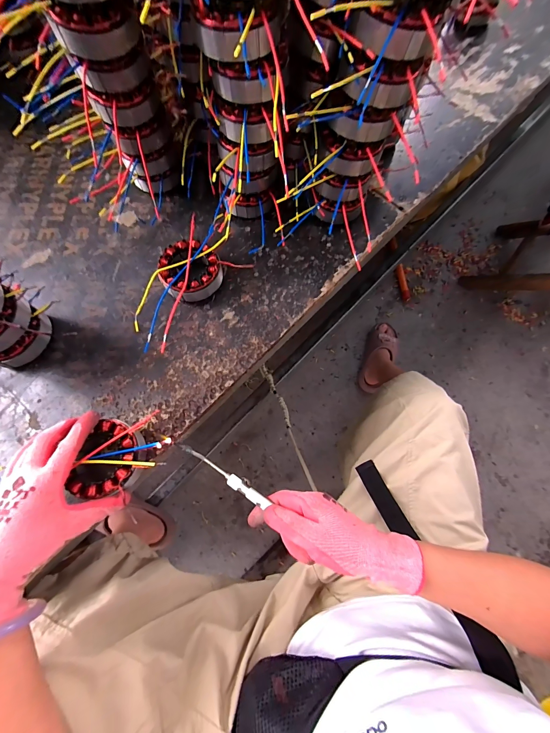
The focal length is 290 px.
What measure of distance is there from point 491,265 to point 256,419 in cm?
102.1

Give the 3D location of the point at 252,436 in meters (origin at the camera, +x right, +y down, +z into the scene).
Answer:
(-0.070, 0.219, 0.900)

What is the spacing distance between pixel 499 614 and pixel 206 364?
397 mm

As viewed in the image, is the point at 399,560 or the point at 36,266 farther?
the point at 36,266

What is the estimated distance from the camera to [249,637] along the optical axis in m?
0.36

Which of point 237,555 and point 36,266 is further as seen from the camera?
point 237,555

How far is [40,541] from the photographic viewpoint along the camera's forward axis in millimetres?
258

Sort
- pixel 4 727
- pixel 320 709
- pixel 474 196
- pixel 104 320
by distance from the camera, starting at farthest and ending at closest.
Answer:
pixel 474 196
pixel 104 320
pixel 320 709
pixel 4 727

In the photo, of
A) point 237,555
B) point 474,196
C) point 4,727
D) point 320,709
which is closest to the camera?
point 4,727

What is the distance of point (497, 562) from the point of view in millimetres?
270

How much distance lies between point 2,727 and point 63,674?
0.06 m

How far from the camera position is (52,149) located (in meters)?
0.51

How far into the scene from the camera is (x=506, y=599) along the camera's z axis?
25.7 centimetres

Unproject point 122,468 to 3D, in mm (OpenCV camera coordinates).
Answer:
(-171, 115, 320)

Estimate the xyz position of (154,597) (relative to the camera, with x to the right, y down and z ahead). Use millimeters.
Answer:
(-154, 295, 365)

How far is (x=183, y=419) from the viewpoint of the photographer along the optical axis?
372 millimetres

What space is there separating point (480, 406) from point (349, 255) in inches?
30.91

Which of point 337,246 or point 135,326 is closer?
point 135,326

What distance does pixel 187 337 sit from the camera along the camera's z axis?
1.332 ft

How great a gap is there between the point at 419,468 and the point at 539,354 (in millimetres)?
842

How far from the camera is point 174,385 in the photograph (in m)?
0.39

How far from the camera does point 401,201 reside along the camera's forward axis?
0.49m

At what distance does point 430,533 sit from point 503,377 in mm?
746
